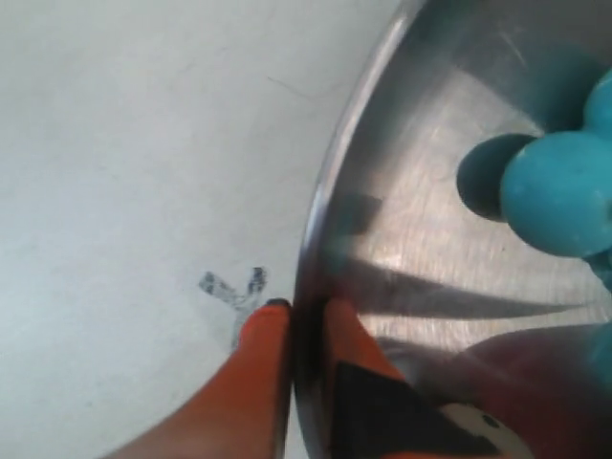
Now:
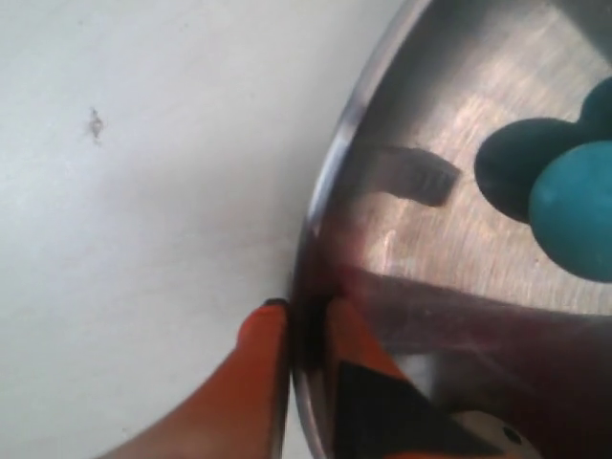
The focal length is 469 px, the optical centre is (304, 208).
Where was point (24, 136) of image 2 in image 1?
out of view
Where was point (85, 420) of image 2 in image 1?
out of view
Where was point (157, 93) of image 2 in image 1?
out of view
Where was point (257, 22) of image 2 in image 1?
out of view
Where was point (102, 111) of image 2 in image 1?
out of view
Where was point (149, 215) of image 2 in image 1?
out of view
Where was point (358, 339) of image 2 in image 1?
on the gripper
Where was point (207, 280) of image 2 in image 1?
out of view
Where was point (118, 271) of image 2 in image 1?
out of view
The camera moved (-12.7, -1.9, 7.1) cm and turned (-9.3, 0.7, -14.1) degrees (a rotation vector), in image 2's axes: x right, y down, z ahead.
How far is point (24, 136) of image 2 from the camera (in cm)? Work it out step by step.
In image 1: out of view, so can't triangulate
Estimated depth ≈ 11.2 cm
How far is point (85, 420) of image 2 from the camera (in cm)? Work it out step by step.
In image 1: out of view, so can't triangulate
Estimated depth ≈ 14.5 cm
